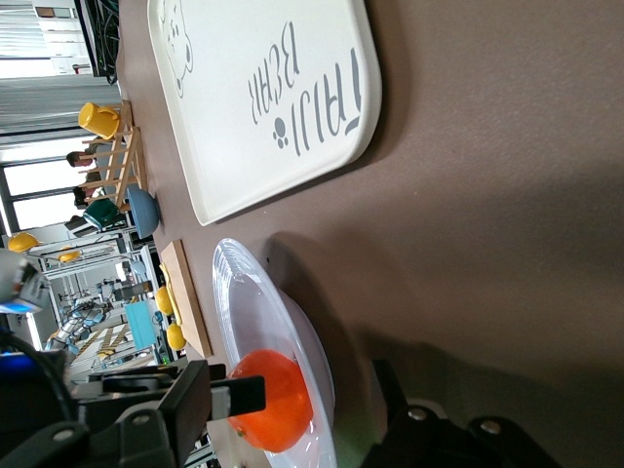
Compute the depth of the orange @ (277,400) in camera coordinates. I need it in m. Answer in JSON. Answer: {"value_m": 0.242}
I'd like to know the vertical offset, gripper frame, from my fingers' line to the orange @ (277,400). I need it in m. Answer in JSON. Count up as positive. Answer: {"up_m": -0.055}
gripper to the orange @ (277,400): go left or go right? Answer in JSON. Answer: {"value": "left"}
